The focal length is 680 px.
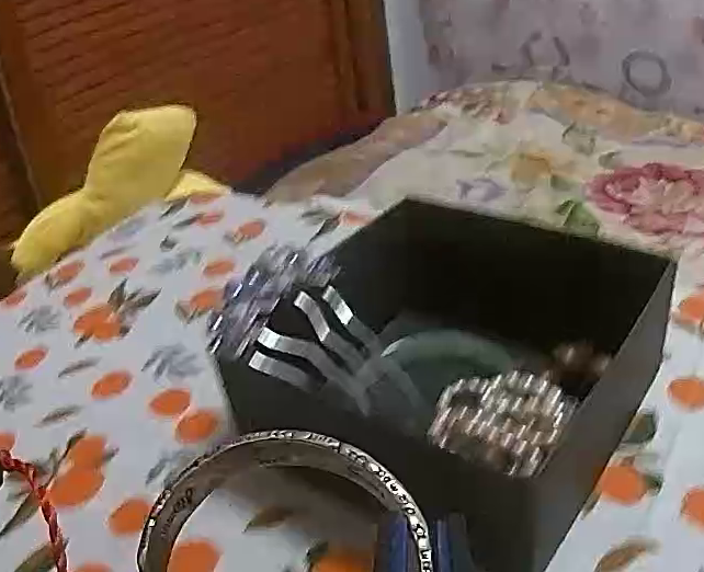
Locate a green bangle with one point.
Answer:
[426, 358]

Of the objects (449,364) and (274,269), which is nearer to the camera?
(274,269)

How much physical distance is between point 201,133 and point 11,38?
388mm

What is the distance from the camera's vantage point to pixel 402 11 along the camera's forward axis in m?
2.241

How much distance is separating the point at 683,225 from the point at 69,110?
0.912m

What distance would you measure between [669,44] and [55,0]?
5.593 feet

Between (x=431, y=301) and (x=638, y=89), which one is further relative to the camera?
(x=638, y=89)

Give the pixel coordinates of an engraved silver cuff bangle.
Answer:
[270, 469]

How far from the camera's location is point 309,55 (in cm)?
127.1

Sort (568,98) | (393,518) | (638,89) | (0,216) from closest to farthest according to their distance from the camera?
(393,518) → (0,216) → (568,98) → (638,89)

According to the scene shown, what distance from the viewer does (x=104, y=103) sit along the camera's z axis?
0.928 metres

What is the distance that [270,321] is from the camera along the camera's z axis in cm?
23.7

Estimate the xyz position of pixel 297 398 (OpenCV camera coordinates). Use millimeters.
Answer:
(-18, 36, 214)

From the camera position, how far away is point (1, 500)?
10.41 inches

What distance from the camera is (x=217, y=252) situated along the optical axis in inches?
16.76

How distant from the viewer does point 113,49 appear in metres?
0.916

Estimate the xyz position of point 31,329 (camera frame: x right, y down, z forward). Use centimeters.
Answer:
(-20.0, 2.2, 38.6)

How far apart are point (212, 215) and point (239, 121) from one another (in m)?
0.735

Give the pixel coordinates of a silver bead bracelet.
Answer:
(502, 411)

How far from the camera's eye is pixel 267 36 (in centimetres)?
117.1
